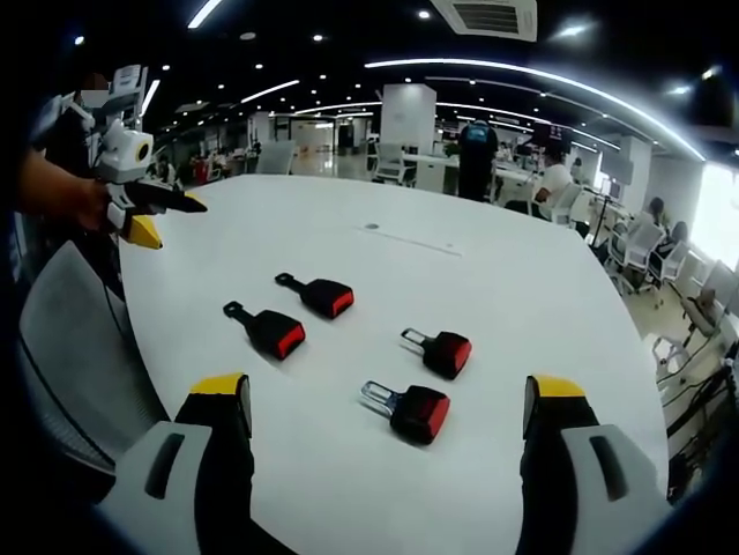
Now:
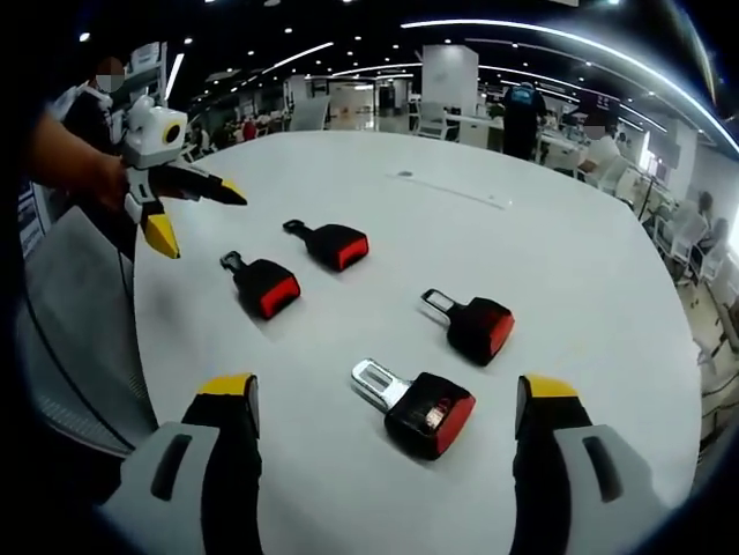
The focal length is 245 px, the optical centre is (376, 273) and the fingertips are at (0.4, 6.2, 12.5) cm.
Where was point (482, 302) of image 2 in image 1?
[446, 334]
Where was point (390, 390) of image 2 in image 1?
[390, 401]
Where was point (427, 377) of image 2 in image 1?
[415, 388]
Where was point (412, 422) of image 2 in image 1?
[410, 417]
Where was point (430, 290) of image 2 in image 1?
[406, 329]
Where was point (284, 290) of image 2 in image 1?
[294, 336]
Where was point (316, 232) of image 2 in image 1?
[309, 286]
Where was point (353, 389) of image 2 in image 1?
[361, 404]
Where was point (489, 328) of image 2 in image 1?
[453, 353]
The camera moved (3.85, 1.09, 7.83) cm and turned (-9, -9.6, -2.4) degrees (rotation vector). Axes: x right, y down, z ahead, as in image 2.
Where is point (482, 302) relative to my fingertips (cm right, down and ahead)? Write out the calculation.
In image 1: (446, 334)
Lens distortion: small
With the camera's turn undone = (446, 334) rotated by (9, 9.6, 2.4) degrees = (488, 301)
Parallax in x = 488 − 482 = 6 px, too small to triangulate
Depth by eye ≈ 21.1 cm
Right of the camera ≈ 9.7 cm
Down from the camera ≈ 2.7 cm
From the fingertips = (right, down, depth) − fingertips = (9.7, 2.7, 21.1) − (0.4, 6.2, 12.5) = (9.3, -3.5, 8.6) cm
Between the fingers? no
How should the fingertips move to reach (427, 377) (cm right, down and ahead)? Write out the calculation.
In image 1: (415, 388)
Lens distortion: too large to triangulate
Depth by eye ≈ 15.8 cm
Right of the camera ≈ 3.6 cm
Down from the camera ≈ 7.3 cm
From the fingertips = (right, down, depth) − fingertips = (3.6, 7.3, 15.8) − (0.4, 6.2, 12.5) = (3.2, 1.1, 3.3) cm
Between the fingers? no
